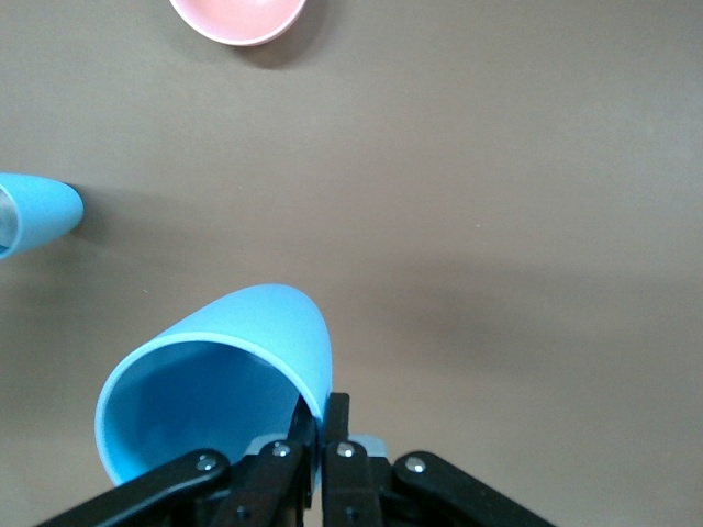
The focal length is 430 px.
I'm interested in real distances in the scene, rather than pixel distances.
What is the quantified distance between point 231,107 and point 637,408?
1.933 ft

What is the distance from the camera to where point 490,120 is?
44.0cm

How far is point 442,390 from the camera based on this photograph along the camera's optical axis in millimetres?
514

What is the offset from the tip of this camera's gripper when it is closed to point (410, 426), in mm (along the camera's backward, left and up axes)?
(-363, -80, -141)

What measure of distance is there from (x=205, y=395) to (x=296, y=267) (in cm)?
29.3

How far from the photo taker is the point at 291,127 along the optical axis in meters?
0.447

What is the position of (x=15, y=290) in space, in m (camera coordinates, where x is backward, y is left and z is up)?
(-0.497, 0.399, -0.030)

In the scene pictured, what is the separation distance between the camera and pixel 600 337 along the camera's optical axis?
0.494 m

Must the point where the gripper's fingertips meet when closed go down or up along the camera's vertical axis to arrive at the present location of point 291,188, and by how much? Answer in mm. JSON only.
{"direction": "up", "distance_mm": 143}

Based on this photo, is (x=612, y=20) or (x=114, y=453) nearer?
(x=114, y=453)

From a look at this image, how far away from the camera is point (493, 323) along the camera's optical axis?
0.492 metres

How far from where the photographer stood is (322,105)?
1.446ft

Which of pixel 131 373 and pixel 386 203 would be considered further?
pixel 386 203

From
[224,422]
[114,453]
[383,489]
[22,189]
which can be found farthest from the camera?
[22,189]

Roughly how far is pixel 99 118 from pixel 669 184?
0.613 meters

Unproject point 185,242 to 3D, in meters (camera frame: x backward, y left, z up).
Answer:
(-0.479, 0.191, 0.026)

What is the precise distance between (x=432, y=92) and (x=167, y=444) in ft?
1.304

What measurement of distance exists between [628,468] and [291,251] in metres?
0.503

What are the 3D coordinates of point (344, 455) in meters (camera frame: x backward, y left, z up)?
(-0.115, 0.003, -0.051)

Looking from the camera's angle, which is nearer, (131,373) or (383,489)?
(383,489)

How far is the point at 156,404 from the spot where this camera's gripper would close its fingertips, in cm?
6.7

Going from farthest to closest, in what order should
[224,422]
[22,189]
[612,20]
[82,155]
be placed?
[82,155] → [612,20] → [22,189] → [224,422]

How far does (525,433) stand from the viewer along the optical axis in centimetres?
52.6

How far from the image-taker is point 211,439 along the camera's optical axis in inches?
7.13

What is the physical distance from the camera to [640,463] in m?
0.533

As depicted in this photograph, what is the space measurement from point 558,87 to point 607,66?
5.1 cm

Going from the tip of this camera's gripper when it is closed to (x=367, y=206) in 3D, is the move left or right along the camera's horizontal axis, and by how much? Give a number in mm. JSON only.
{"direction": "right", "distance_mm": 25}
